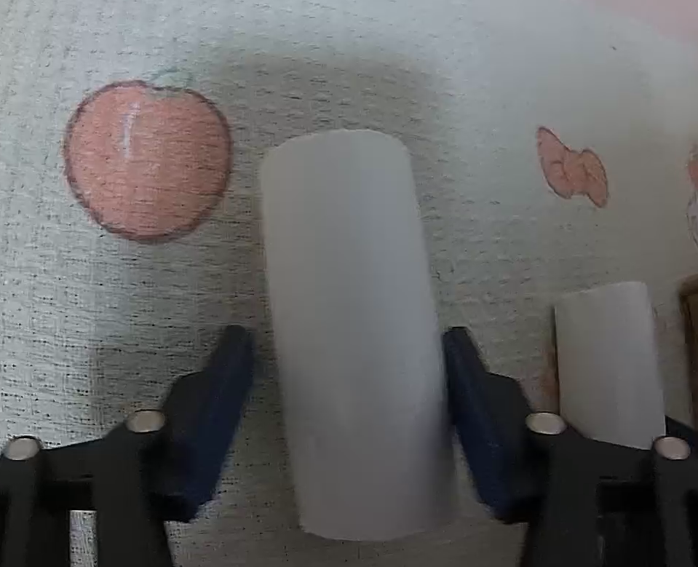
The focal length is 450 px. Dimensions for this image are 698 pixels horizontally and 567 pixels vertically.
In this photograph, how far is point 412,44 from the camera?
0.591ft

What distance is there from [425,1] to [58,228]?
0.19m

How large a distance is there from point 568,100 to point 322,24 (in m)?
0.15

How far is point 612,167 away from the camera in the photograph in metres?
0.23

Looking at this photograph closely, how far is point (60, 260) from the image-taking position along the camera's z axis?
0.12 metres

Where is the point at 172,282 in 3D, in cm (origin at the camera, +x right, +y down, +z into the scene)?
(-5.2, 0.1, 12.6)

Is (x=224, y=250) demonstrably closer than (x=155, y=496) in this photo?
No

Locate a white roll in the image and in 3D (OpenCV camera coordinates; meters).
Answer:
(355, 335), at (0.001, 0.012, 0.100)

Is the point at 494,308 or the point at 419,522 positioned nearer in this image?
the point at 419,522

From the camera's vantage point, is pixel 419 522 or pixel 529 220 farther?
pixel 529 220

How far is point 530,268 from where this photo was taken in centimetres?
18.6

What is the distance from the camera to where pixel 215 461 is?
84 millimetres

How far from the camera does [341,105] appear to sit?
160mm

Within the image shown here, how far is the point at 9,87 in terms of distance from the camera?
113 millimetres

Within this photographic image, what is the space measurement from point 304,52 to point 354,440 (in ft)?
0.46

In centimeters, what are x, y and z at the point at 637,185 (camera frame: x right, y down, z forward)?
(18.0, -5.5, 23.2)

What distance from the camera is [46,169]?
116mm

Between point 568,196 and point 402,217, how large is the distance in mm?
140
